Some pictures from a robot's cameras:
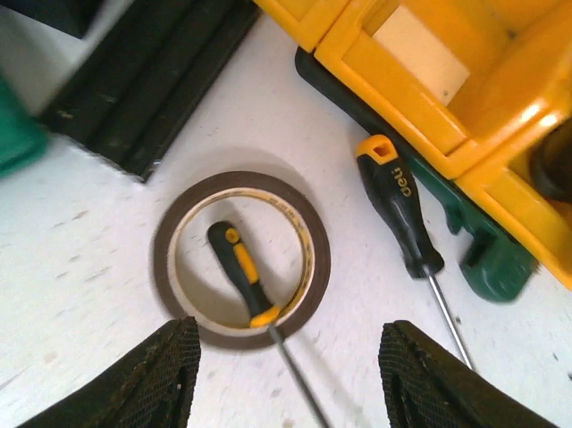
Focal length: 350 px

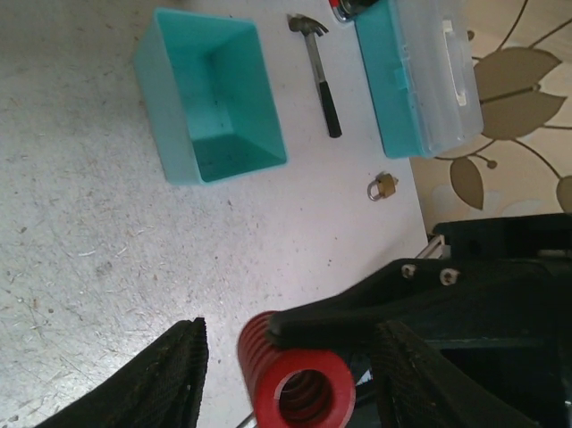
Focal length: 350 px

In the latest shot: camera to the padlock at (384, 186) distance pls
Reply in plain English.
Somewhere near 59.7 centimeters.

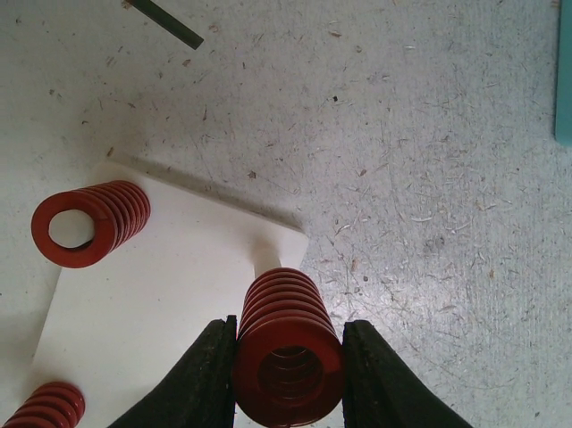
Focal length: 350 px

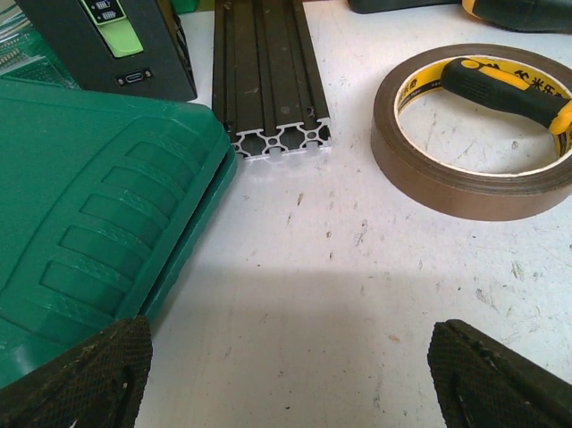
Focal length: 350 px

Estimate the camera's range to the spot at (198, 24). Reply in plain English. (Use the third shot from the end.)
The camera is 30.5 centimeters from the spot at (198, 24).

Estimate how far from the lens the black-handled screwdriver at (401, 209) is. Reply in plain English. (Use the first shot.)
The depth is 21.3 centimeters.

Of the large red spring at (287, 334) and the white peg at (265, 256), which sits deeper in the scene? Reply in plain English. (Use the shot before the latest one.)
the white peg

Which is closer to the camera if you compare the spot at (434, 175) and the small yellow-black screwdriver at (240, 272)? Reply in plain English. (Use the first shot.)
Looks like the small yellow-black screwdriver at (240, 272).

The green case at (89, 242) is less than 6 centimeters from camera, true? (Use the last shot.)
no

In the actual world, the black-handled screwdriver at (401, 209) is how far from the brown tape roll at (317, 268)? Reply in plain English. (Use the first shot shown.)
About 6.3 centimeters, straight-line.

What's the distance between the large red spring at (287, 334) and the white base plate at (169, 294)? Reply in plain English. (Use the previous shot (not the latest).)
About 13.0 centimeters apart.

